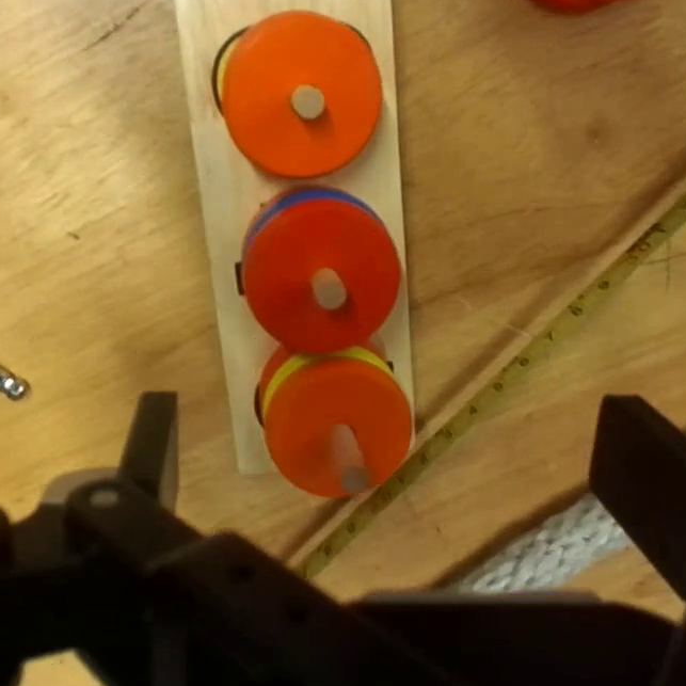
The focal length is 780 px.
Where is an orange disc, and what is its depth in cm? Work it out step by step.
Position in the image: (298, 80)
Opposite edges: (274, 15), (327, 172)
Apparent size = √((327 - 274)² + (172 - 15)²) = 166 px
Physical size ≈ 3.7 cm
Distance from the camera = focal length × physical size / apparent size = 780 × 3.7 / 166 = 17.4 cm
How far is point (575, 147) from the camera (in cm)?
22.5
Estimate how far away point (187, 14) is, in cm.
19.2
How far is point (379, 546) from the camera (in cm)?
25.4
